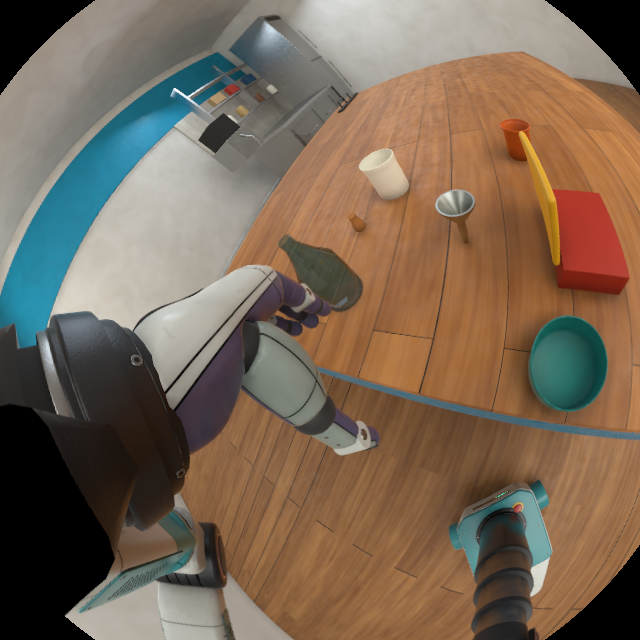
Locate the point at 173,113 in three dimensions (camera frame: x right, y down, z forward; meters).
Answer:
(-2.355, -3.319, 2.206)

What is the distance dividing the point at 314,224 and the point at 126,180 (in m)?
3.370

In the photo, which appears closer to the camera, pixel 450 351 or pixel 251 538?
pixel 450 351

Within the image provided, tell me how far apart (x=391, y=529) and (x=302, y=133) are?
12.640 feet

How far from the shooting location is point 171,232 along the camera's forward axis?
9.045 ft

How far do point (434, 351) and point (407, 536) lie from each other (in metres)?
1.099

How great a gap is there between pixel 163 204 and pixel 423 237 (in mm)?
3570

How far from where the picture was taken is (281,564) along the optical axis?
99.4cm

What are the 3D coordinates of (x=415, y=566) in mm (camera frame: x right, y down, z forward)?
(470, 1212, 627)

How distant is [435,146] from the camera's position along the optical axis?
579 millimetres

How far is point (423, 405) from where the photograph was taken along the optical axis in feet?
3.428

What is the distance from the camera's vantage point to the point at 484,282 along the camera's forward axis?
35.6 cm

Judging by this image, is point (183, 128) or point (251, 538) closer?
point (251, 538)

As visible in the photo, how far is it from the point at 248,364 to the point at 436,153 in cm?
83.7

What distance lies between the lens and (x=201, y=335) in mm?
62

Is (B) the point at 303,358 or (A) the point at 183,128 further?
(A) the point at 183,128

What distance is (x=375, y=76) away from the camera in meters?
2.466

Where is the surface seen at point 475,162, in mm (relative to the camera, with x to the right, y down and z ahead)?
(435, -441, 454)

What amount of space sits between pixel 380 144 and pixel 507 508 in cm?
151.3

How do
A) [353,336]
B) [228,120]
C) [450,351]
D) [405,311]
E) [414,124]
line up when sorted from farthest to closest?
[228,120] > [414,124] > [353,336] > [405,311] > [450,351]

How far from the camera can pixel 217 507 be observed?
5.190 feet

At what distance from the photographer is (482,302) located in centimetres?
34.7

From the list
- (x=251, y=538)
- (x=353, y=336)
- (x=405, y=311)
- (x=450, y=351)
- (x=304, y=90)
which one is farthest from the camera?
(x=304, y=90)
